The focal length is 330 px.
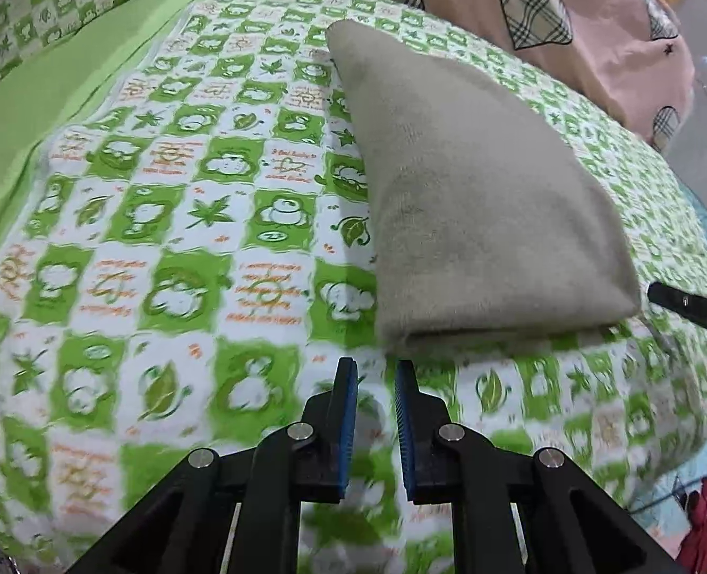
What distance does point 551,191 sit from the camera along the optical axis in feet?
0.627

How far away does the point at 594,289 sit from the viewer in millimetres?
181

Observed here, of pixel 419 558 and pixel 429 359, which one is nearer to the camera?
pixel 419 558

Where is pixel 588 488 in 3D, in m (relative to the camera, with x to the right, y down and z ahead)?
(0.051, 0.046, 0.049)

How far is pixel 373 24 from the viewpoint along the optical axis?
367 mm

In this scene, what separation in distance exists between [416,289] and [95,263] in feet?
0.561

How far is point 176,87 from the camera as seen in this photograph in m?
0.223

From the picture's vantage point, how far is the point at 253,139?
21.4 centimetres

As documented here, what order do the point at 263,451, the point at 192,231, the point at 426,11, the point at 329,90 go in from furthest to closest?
1. the point at 426,11
2. the point at 329,90
3. the point at 192,231
4. the point at 263,451

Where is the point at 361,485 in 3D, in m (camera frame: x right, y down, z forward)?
(0.003, 0.088, 0.127)

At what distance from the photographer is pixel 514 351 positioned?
7.27 inches

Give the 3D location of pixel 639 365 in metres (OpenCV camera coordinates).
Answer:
(0.256, 0.072, 0.207)

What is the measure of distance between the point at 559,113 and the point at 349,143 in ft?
1.371

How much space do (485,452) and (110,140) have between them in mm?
272

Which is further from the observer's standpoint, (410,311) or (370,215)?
(370,215)

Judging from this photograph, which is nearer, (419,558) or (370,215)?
(419,558)

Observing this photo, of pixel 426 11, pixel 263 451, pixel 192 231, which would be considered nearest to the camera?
pixel 263 451

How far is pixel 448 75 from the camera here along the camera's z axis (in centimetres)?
25.2

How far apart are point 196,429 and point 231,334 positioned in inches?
1.86

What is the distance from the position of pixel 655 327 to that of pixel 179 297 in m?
0.405

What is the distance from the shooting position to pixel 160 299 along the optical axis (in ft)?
0.462

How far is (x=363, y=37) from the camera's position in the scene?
0.258 meters

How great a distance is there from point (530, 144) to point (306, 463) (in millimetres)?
255
